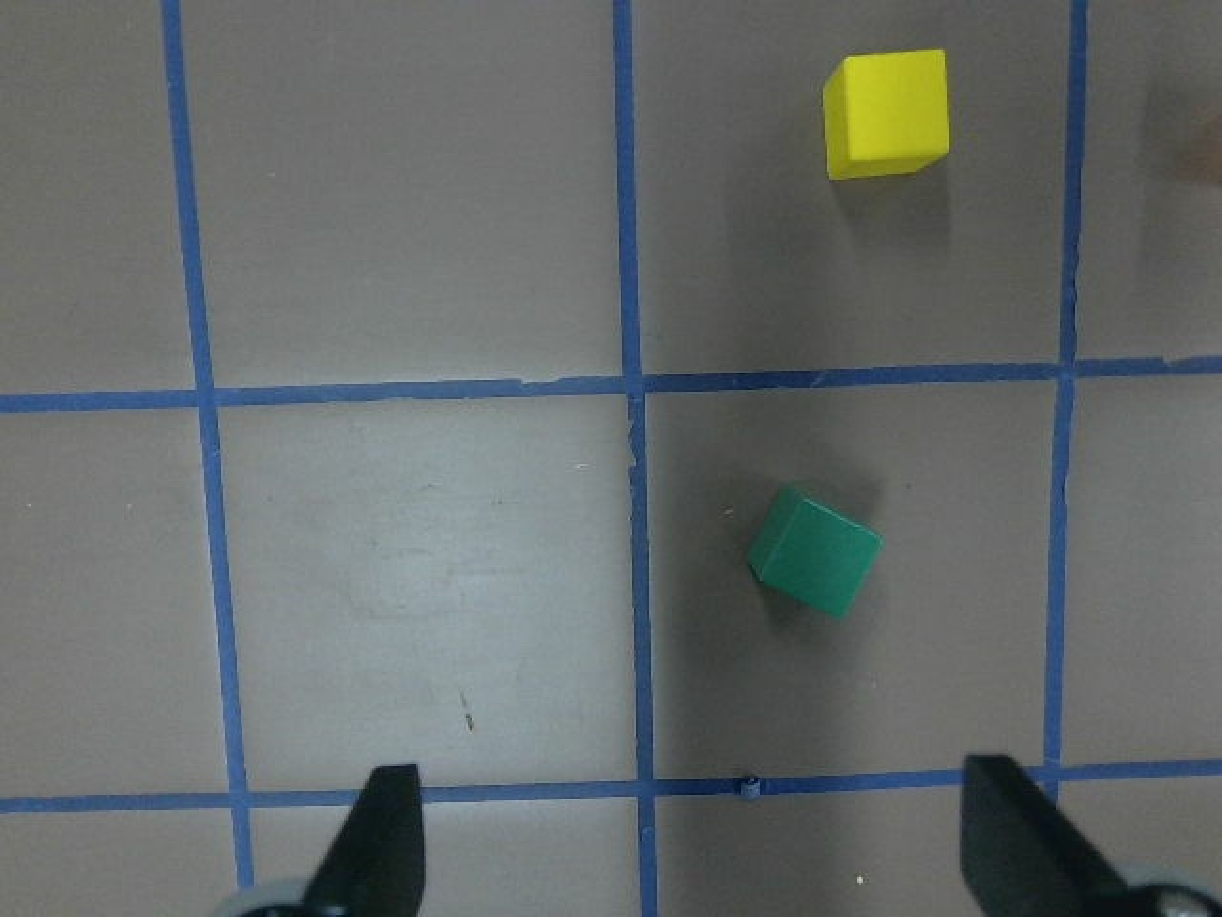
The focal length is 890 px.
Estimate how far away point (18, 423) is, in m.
0.494
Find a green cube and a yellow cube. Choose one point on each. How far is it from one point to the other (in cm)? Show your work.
Green cube: at (816, 554), depth ≈ 45.3 cm
Yellow cube: at (884, 100), depth ≈ 42.9 cm
Gap in the image plane ≈ 22.5 cm
Depth gap = 45.3 - 42.9 = 2.4 cm
Total distance = √(gap in the image plane² + depth gap²) = √(22.5² + 2.4²) = 22.6 cm
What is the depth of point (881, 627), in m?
0.511
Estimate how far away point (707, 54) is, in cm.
47.2
